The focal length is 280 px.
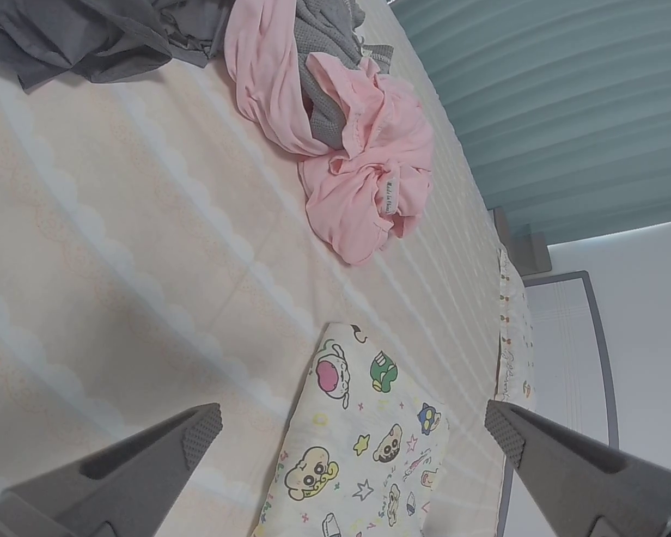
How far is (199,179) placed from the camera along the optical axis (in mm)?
210

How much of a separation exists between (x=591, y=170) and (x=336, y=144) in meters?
1.670

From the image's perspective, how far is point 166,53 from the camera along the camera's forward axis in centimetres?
15.4

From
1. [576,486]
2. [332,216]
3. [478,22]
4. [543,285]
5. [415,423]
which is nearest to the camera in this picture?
[576,486]

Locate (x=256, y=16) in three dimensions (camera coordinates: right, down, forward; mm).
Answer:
(-70, -216, 188)

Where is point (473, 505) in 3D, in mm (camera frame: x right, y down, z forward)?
(346, 613, 543)

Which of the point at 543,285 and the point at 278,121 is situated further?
the point at 543,285

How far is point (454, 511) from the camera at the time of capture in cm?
45.6

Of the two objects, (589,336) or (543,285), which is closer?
(589,336)

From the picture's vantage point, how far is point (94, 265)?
0.144 meters

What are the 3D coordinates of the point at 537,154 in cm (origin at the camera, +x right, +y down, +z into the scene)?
(104.9, -60.0, 120.9)

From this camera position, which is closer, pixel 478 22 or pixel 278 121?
pixel 278 121

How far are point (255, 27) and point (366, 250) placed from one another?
245 millimetres

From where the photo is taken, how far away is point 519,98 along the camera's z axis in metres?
1.056

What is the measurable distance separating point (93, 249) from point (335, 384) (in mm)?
212

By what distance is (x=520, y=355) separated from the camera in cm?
86.4

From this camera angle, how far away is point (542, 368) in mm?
1066

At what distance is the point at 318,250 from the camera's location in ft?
0.991

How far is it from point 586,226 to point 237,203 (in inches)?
78.38

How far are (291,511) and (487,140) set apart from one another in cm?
161.3

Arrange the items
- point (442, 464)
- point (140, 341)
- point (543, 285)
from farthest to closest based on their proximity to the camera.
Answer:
point (543, 285)
point (442, 464)
point (140, 341)

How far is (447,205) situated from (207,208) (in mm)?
667

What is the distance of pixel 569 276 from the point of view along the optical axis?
130.1cm
